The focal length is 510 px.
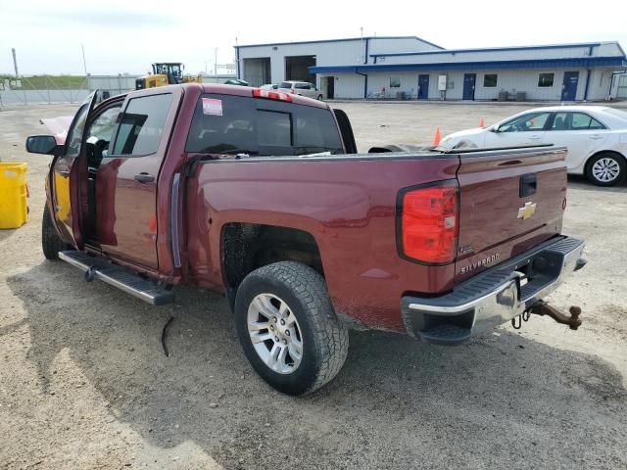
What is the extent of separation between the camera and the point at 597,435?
2850mm

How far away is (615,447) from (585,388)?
62cm

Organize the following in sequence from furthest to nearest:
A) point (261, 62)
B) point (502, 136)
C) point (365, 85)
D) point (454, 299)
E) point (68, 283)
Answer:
1. point (261, 62)
2. point (365, 85)
3. point (502, 136)
4. point (68, 283)
5. point (454, 299)

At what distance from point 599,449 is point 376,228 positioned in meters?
1.68

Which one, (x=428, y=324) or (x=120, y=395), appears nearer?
(x=428, y=324)

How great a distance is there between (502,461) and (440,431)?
37cm

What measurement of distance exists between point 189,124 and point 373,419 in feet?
7.85

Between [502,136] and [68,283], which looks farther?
[502,136]

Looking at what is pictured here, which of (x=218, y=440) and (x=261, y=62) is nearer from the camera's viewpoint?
(x=218, y=440)

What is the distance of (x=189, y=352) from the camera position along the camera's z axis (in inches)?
151

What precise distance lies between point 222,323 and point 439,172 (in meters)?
2.52

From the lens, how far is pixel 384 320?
9.10ft

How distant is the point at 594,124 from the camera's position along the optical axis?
1033cm

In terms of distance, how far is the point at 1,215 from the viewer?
7.26m

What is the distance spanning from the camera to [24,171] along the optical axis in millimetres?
7512

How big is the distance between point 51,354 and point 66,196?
1595 millimetres

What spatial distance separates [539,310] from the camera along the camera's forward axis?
3.43 metres

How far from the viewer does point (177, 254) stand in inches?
147

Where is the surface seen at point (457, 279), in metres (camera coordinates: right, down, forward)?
(0.75, 0.23, 2.69)

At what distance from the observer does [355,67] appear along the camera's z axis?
4947cm

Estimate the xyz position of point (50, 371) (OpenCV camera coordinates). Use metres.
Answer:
(-1.81, 0.94, 3.53)

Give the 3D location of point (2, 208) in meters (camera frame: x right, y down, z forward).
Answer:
(-4.37, -0.38, 7.23)

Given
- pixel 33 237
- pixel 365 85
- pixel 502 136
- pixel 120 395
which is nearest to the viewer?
pixel 120 395
